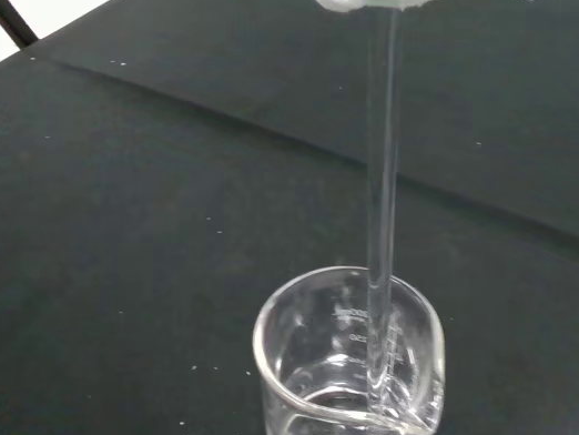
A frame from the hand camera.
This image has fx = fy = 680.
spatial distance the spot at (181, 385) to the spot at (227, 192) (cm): 14.7
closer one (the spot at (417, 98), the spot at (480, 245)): spot at (480, 245)
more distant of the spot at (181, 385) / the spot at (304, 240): spot at (304, 240)
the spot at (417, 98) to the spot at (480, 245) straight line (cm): 16.0
